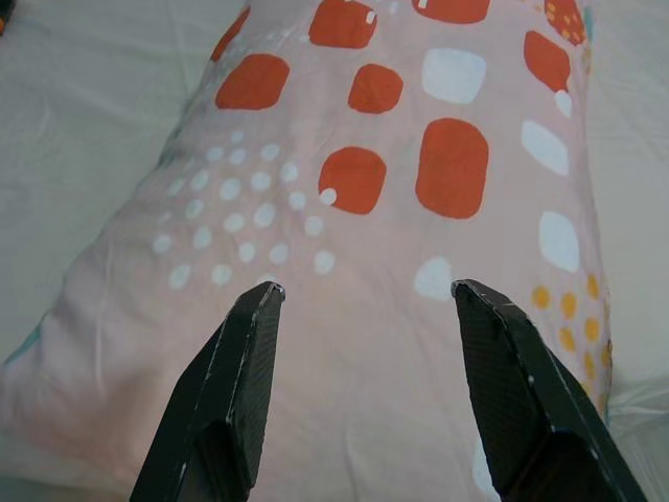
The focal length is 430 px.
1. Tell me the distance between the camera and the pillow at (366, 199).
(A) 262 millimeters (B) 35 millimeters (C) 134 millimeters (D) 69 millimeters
A
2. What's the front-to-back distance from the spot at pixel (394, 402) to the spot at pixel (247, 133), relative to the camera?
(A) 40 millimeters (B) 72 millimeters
B
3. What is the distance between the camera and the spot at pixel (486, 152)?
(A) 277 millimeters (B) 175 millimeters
A
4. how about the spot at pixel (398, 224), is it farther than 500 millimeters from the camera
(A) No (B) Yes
A
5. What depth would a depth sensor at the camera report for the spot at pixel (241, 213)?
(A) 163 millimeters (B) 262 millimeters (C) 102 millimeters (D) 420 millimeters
B
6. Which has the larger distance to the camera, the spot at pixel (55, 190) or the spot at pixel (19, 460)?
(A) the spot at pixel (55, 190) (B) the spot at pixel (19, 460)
A
